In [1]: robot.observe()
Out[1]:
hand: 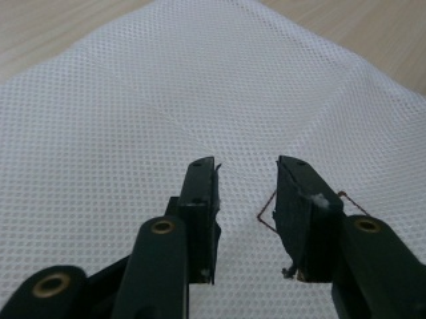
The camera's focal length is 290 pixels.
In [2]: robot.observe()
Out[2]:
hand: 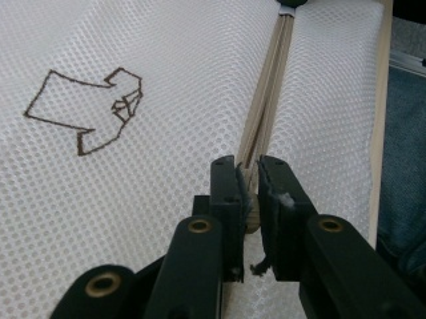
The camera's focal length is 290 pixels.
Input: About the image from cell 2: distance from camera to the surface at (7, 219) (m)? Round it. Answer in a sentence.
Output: The z-distance from the camera to the surface at (7, 219) is 0.14m.
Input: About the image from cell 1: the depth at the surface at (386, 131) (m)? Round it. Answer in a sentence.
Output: From the lens, the surface at (386, 131) is about 0.21m away.
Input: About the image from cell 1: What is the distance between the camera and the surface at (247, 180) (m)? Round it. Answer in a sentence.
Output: The surface at (247, 180) is at a depth of 0.19m.
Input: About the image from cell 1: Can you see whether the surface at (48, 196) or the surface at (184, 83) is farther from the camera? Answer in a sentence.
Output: Comparing how far the surface at (48, 196) and the surface at (184, 83) are from the camera, the farther is the surface at (184, 83).
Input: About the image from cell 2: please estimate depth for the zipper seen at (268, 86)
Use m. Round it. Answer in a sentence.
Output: The camera depth at the zipper seen at (268, 86) is 0.18m.
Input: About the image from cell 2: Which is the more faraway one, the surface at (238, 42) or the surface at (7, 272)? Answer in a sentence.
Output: Between the surface at (238, 42) and the surface at (7, 272), the object deeper in the scene is the surface at (238, 42).
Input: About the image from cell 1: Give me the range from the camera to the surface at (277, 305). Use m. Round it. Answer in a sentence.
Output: The z-distance from the camera to the surface at (277, 305) is 0.15m.
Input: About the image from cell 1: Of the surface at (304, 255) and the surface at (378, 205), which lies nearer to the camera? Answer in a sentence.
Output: The nearer to the camera, of the surface at (304, 255) and the surface at (378, 205), is the surface at (304, 255).
